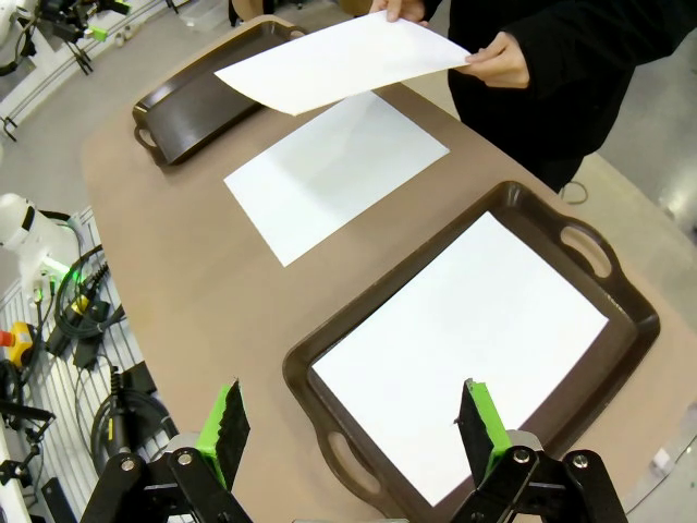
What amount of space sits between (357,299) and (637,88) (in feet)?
6.794

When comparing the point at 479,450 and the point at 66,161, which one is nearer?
the point at 479,450

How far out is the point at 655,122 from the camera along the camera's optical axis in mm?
1372

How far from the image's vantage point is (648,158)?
1.320m

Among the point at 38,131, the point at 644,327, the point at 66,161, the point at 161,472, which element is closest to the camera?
the point at 161,472

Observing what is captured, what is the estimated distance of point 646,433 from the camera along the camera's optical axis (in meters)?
0.319

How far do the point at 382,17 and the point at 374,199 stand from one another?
0.249 m

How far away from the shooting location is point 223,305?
52.0 centimetres

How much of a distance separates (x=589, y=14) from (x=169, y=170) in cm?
71.8

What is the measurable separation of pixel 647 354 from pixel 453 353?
23.7 centimetres

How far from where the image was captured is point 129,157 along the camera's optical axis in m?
0.717

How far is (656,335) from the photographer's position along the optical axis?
344 millimetres

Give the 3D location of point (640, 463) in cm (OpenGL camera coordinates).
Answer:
(33.1, -20.8, -30.8)

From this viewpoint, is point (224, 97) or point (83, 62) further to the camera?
point (83, 62)

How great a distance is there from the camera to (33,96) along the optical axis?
105.40 inches

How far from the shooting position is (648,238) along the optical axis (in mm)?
1200

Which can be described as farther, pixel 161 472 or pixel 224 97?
pixel 224 97

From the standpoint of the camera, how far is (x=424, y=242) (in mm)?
485

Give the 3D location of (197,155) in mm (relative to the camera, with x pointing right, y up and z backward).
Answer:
(-255, 214, -660)

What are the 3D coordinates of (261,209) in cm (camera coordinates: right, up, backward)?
(-11.5, 9.5, -57.0)

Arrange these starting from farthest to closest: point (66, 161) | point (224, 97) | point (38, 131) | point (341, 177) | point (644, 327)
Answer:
point (38, 131)
point (66, 161)
point (224, 97)
point (341, 177)
point (644, 327)

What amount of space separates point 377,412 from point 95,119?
9.367 feet

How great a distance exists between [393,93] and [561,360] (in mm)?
477
